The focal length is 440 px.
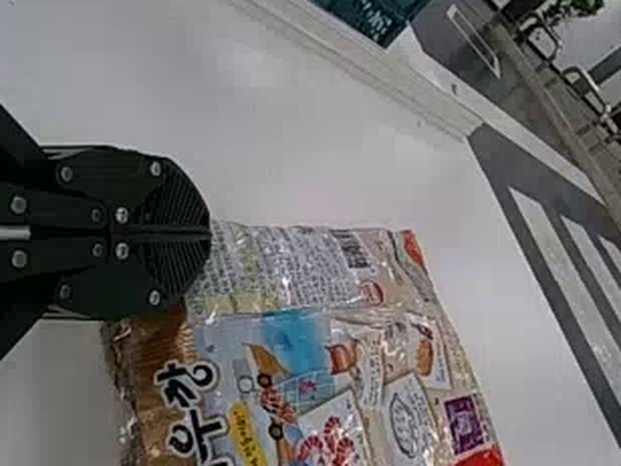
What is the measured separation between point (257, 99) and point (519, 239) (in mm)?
2819

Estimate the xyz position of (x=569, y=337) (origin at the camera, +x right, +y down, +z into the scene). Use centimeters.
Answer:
(152.7, 62.0, 245.5)

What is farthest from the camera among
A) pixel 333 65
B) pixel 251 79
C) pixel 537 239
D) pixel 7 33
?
pixel 537 239

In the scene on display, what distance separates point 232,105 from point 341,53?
0.216 m

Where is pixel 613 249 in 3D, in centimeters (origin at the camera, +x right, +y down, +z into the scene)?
(329.6, 17.7, 447.7)

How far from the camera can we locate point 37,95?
0.810 ft

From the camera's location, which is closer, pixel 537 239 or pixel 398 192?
pixel 398 192

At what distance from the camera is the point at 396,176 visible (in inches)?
17.90

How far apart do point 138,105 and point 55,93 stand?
47 millimetres

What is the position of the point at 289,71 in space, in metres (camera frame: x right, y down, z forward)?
(-0.020, -0.160, 0.435)

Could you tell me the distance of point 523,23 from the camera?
25.276 feet

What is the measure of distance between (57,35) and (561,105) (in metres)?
8.319

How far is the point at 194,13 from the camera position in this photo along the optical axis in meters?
0.386

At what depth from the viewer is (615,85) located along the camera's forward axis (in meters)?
9.848

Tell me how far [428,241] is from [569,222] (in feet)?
13.556

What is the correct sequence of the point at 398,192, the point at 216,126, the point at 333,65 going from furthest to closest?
the point at 333,65 → the point at 398,192 → the point at 216,126

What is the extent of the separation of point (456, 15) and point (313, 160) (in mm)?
6586

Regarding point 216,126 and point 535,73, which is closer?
point 216,126

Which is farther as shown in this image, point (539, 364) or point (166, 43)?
point (539, 364)

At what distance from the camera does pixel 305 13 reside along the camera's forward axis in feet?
1.510

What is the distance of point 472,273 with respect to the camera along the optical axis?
1.450 ft

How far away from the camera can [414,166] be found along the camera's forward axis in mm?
496

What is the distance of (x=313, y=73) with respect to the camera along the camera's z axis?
0.466 m
